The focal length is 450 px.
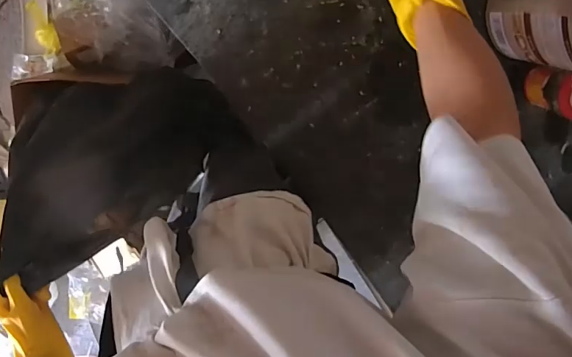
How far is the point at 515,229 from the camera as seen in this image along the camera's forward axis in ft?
0.66

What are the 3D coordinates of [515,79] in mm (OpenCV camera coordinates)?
(384, -159, 664)

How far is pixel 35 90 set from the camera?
0.93 metres

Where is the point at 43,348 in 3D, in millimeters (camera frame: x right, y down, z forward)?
(-273, 201, 443)

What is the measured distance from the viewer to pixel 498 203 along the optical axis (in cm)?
22.1

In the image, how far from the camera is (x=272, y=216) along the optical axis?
478 mm

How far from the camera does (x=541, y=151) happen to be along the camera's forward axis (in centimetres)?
72.8

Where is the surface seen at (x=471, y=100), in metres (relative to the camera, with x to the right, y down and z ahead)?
(0.147, -0.060, 0.329)

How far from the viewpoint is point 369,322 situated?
24.1 cm

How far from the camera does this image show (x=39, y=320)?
45.8 centimetres

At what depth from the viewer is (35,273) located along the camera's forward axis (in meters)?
0.48

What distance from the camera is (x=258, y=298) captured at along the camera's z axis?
0.29 meters
